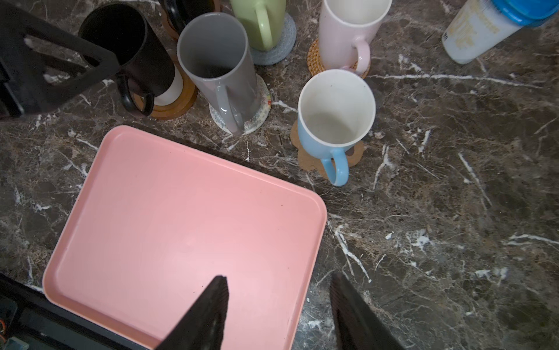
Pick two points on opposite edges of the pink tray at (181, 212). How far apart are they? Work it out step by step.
Physical size ≈ 38.4 cm
Edge pixels: (70, 213), (305, 295)
Size in the image = √((305 − 70)² + (295 − 213)²) = 249 px
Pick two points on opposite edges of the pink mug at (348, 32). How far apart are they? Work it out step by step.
Physical size ≈ 7.2 cm
Edge pixels: (318, 28), (374, 36)
Size in the image = √((374 − 318)² + (36 − 28)²) = 57 px
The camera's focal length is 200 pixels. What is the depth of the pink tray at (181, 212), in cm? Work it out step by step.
Distance from the camera = focal length × physical size / size in the image = 200 × 38.4 / 249 = 30.8 cm
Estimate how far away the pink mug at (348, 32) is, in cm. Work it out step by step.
Distance from the camera = focal length × physical size / size in the image = 200 × 7.2 / 57 = 25.3 cm
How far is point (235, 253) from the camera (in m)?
0.298
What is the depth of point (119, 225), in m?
0.312
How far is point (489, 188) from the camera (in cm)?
29.8
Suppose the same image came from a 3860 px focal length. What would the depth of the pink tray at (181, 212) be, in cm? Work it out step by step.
Distance from the camera = focal length × physical size / size in the image = 3860 × 38.4 / 249 = 595.3 cm
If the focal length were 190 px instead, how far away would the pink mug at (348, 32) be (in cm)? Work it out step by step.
Distance from the camera = focal length × physical size / size in the image = 190 × 7.2 / 57 = 24.0 cm
